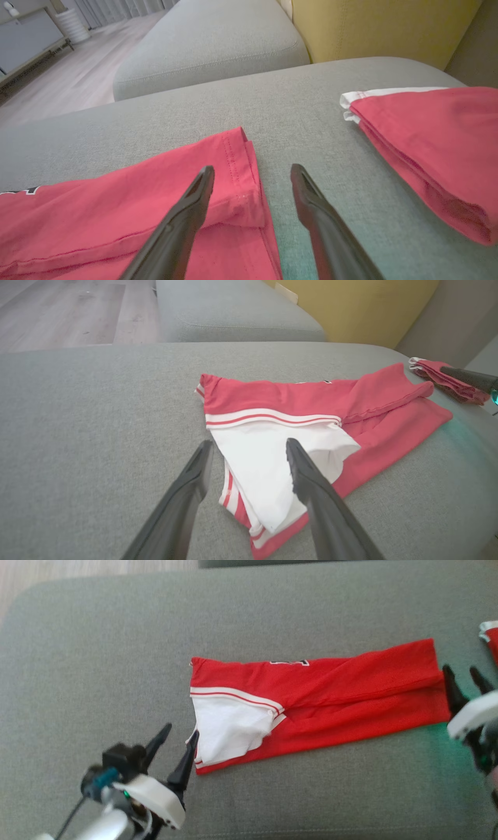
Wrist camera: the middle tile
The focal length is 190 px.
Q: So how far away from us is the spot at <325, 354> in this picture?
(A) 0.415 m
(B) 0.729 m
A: (A)
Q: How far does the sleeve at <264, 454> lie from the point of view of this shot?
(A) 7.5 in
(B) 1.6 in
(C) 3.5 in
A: (A)
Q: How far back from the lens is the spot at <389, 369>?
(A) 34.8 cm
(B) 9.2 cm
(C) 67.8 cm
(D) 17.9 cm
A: (A)
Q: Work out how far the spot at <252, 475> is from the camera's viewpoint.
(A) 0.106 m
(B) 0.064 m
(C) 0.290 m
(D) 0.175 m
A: (D)
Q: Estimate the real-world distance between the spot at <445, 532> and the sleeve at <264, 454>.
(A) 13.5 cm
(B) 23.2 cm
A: (B)
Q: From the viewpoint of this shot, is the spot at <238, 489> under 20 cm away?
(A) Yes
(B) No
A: (A)
